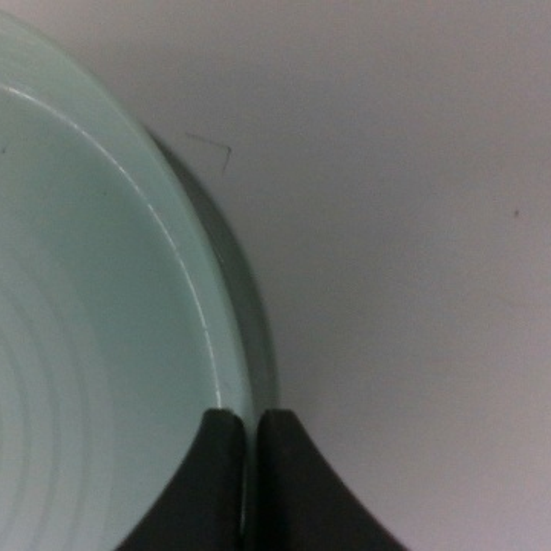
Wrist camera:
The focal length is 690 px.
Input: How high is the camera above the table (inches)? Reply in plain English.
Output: The camera is at 7.3 inches.
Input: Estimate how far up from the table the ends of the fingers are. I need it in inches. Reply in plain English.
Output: I'd estimate 2.7 inches.
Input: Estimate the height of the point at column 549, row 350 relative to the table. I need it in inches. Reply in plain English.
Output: Its height is 0.0 inches.
